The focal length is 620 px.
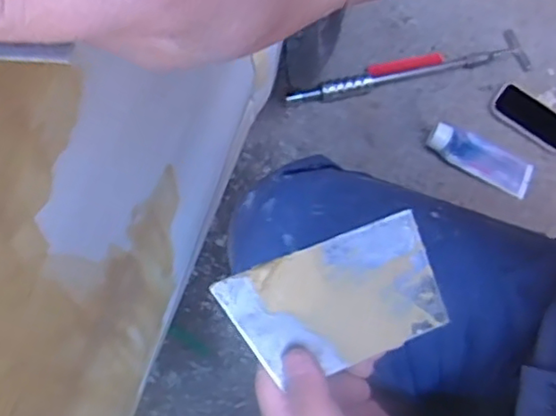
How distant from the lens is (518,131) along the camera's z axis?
1.133 m

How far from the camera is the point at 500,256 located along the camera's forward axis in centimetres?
53.6

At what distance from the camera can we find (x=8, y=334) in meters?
0.321

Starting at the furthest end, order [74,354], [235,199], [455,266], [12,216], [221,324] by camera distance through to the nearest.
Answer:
1. [235,199]
2. [221,324]
3. [455,266]
4. [74,354]
5. [12,216]

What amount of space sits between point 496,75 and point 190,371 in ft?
2.605

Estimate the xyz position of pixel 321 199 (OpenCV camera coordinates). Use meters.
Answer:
(0.039, -0.008, 0.545)

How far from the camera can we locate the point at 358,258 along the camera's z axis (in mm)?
377

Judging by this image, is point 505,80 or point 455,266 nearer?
point 455,266

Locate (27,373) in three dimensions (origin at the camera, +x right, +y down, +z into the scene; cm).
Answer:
(-14.3, 9.5, 36.2)

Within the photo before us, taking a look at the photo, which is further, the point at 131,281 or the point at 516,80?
the point at 516,80

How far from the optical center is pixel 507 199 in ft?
3.518

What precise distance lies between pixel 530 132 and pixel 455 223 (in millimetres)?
680

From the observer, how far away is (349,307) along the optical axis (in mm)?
375

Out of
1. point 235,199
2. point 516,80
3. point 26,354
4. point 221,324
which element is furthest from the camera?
point 516,80

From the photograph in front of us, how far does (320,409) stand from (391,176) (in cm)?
78.8

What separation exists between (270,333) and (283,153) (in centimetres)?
74.8

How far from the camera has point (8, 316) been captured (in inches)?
12.38

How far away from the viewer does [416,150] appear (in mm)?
1095

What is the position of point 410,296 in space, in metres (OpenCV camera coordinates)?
(0.082, 0.055, 0.381)

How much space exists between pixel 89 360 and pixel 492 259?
341 millimetres

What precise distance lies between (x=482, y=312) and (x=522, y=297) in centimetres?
3.6

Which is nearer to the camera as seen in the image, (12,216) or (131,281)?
(12,216)

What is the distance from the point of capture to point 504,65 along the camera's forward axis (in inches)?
46.62
